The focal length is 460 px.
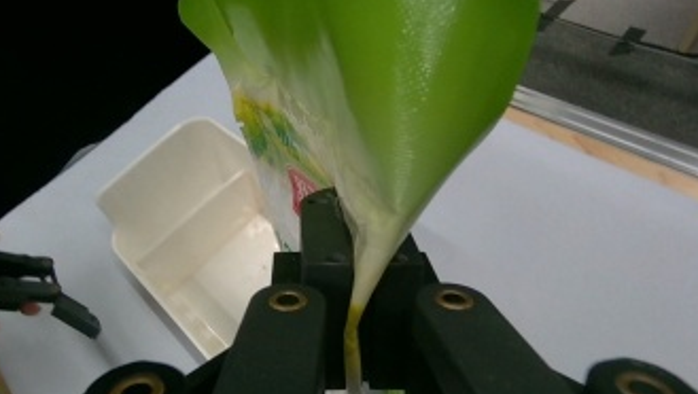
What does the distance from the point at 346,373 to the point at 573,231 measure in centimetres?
35.7

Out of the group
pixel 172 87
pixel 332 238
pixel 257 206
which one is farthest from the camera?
pixel 172 87

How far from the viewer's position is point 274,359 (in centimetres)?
6.0

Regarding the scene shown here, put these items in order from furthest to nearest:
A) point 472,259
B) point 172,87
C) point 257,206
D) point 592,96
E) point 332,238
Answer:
1. point 592,96
2. point 172,87
3. point 257,206
4. point 472,259
5. point 332,238

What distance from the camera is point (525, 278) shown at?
1.225ft

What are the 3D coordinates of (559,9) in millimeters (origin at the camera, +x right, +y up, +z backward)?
(692, 621, -1596)

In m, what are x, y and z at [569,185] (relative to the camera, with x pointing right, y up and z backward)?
(0.192, 0.010, -0.418)

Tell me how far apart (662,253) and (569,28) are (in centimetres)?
141.8

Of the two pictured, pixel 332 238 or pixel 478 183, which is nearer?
pixel 332 238

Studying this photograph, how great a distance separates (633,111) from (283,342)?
4.925ft

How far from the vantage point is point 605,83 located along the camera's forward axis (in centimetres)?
139.8

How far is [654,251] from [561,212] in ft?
0.23

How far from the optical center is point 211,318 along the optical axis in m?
0.39

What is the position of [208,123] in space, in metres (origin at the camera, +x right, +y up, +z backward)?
(-0.130, 0.067, -0.419)

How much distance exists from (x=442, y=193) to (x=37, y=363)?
40.8cm

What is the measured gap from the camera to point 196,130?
0.42 meters

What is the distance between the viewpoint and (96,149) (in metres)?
0.56

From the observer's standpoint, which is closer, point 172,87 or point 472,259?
point 472,259

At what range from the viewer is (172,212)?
43.8 cm

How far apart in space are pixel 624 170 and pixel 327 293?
1.365 feet

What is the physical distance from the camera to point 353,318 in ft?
0.27

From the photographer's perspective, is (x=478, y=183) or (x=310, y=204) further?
(x=478, y=183)

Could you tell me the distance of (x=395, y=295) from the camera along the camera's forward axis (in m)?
0.08
